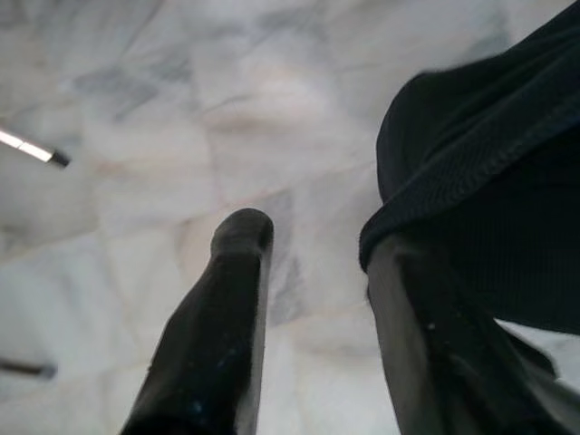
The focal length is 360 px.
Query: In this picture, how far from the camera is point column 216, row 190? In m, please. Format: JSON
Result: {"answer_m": 0.696}
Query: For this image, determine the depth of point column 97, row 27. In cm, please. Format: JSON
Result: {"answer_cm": 77.9}
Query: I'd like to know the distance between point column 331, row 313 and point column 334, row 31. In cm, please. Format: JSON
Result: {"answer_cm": 53.0}
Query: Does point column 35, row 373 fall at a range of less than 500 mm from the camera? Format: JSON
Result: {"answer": false}
